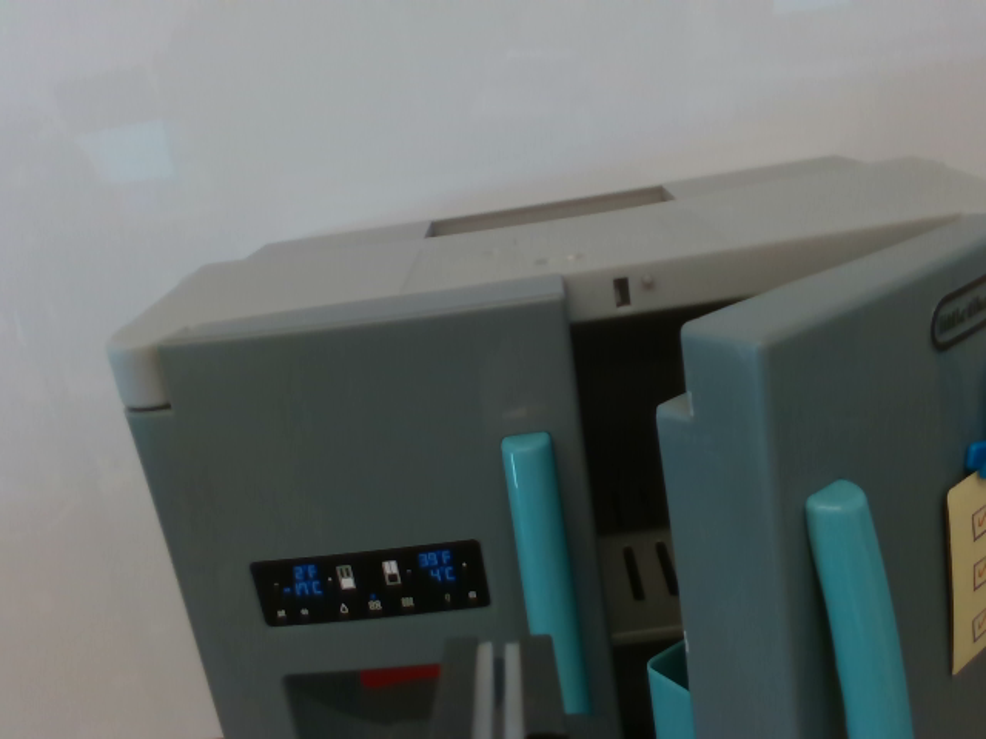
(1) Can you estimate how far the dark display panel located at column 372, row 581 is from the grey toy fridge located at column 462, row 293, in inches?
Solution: roughly 4.1 in
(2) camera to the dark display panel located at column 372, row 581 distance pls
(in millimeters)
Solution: roughly 327 mm
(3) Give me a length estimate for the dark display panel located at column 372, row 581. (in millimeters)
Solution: roughly 79 mm
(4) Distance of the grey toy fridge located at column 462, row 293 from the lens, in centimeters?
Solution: roughly 31.5 cm
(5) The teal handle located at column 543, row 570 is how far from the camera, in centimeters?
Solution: roughly 31.2 cm
